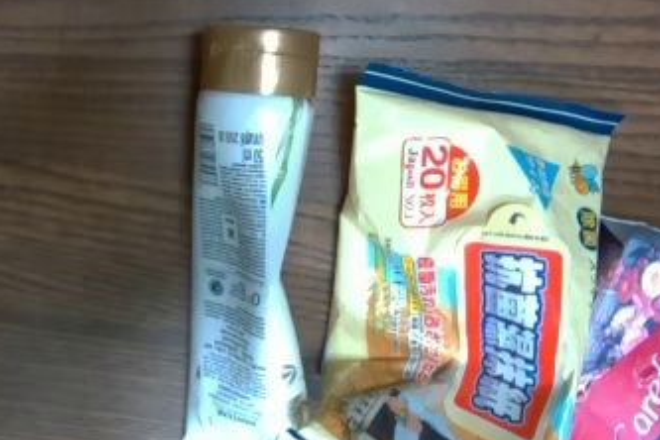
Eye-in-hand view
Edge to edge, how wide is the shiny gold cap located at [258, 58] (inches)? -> 1.0
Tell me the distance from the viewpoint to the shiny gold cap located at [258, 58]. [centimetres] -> 24.5
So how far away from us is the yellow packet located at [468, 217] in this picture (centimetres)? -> 27.7
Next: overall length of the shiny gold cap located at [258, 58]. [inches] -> 1.8
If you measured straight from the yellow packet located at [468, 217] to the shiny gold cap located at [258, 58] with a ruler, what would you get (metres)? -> 0.111
